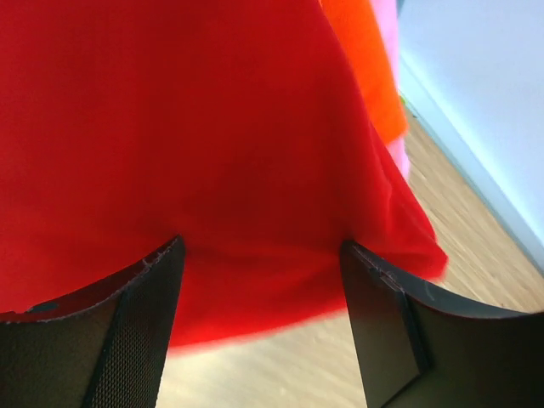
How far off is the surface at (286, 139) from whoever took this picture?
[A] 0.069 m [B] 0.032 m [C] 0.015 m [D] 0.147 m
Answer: D
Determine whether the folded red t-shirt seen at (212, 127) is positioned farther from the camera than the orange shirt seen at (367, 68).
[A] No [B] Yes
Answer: A
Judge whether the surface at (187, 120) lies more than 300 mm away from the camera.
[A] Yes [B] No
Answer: B
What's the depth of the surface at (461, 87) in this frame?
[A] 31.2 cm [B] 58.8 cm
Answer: A
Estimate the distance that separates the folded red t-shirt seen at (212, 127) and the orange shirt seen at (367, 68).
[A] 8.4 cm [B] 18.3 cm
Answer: A
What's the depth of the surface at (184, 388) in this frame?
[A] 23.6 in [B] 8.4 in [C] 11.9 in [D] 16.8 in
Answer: C
